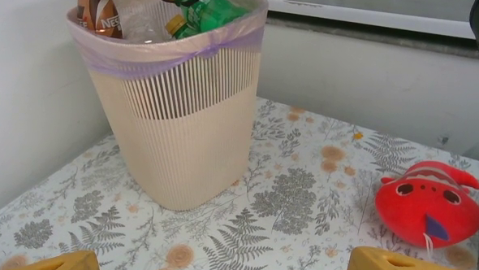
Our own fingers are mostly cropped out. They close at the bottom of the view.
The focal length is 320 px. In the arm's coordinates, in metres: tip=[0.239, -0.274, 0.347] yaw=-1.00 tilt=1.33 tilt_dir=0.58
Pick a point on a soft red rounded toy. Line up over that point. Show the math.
Soft red rounded toy: pixel (427, 206)
Going straight down, the gripper lands: below the picture
Offset right in the picture ≈ 0.265 m
Offset up in the picture ≈ 0.230 m
Picture right, in the arm's axes = (cos(yaw), sin(yaw)) = (cos(-1.00), sin(-1.00)) = (0.540, -0.841)
Picture up, in the arm's axes = (-sin(yaw), cos(yaw)) = (0.841, 0.540)
Move = offset right × picture right + offset up × picture up = 0.265 × (0.540, -0.841) + 0.230 × (0.841, 0.540) = (0.337, -0.099) m
Target = tip + move = (0.239, -0.274) + (0.337, -0.099) = (0.576, -0.373) m
Length of the move = √(0.337² + (-0.099)²) = 0.351 m
Already lined up (within 0.02 m)? 0.351 ≥ 0.02, so no
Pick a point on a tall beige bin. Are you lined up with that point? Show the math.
Tall beige bin: pixel (180, 130)
Going straight down, the gripper lands: below the picture
Offset right in the picture ≈ -0.061 m
Offset up in the picture ≈ 0.292 m
Picture right, in the arm's axes = (cos(yaw), sin(yaw)) = (cos(-1.00), sin(-1.00)) = (0.540, -0.841)
Picture up, in the arm's axes = (-sin(yaw), cos(yaw)) = (0.841, 0.540)
Move = offset right × picture right + offset up × picture up = -0.061 × (0.540, -0.841) + 0.292 × (0.841, 0.540) = (0.213, 0.209) m
Target = tip + move = (0.239, -0.274) + (0.213, 0.209) = (0.452, -0.065) m
Length of the move = √(0.213² + 0.209²) = 0.298 m
Lined up (within 0.02 m)? 0.298 ≥ 0.02, so no
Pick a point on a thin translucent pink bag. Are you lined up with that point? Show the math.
Thin translucent pink bag: pixel (228, 36)
Going straight down, the gripper lands: below the picture
Offset right in the picture ≈ 0.008 m
Offset up in the picture ≈ 0.324 m
Picture right, in the arm's axes = (cos(yaw), sin(yaw)) = (cos(-1.00), sin(-1.00)) = (0.540, -0.841)
Picture up, in the arm's axes = (-sin(yaw), cos(yaw)) = (0.841, 0.540)
Move = offset right × picture right + offset up × picture up = 0.008 × (0.540, -0.841) + 0.324 × (0.841, 0.540) = (0.277, 0.168) m
Target = tip + move = (0.239, -0.274) + (0.277, 0.168) = (0.516, -0.106) m
Length of the move = √(0.277² + 0.168²) = 0.324 m
Lined up (within 0.02 m)? 0.324 ≥ 0.02, so no
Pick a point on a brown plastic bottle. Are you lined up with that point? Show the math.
Brown plastic bottle: pixel (96, 10)
Going straight down, the gripper lands: below the picture
Offset right in the picture ≈ -0.161 m
Offset up in the picture ≈ 0.382 m
Picture right, in the arm's axes = (cos(yaw), sin(yaw)) = (cos(-1.00), sin(-1.00)) = (0.540, -0.841)
Picture up, in the arm's axes = (-sin(yaw), cos(yaw)) = (0.841, 0.540)
Move = offset right × picture right + offset up × picture up = -0.161 × (0.540, -0.841) + 0.382 × (0.841, 0.540) = (0.234, 0.342) m
Target = tip + move = (0.239, -0.274) + (0.234, 0.342) = (0.473, 0.068) m
Length of the move = √(0.234² + 0.342²) = 0.414 m
Lined up (within 0.02 m)? 0.414 ≥ 0.02, so no
